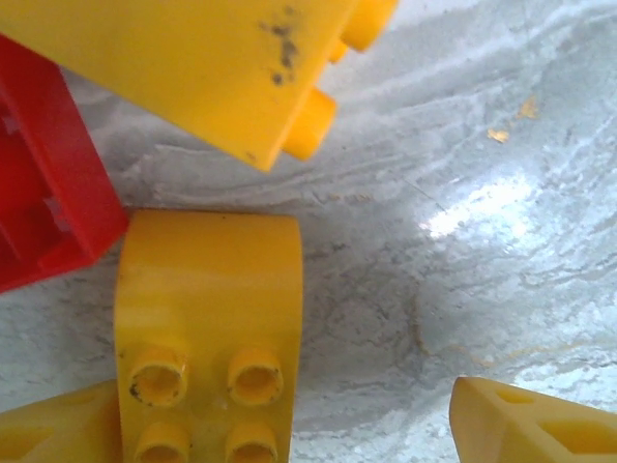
> When the yellow four-stud lego seen at (208, 353) is dragged toward the photo's centre, which side of it leads, right or left?
right
> After a pan to centre the yellow four-stud lego seen at (208, 353) that stops halfway, on which side of centre does the yellow four-stud lego seen at (208, 353) remain, left or right?
left
> Measuring sideways from the red lego seen at (17, 196), which edge of the frame, right or left, could a ruler reach only in the longest distance?
right
> Swinging the camera to the left, is the red lego seen at (17, 196) lost from view earlier or later than the middle of the current shot?
later
